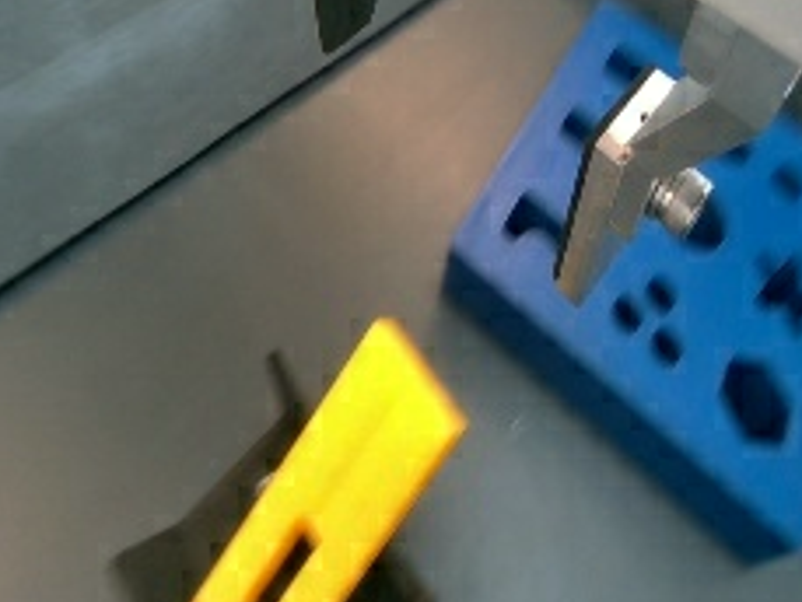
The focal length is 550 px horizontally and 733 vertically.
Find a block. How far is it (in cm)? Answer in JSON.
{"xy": [716, 362], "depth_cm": 32.5}
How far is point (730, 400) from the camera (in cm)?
35.5
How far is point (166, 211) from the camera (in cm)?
38.7
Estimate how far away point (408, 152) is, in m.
0.429
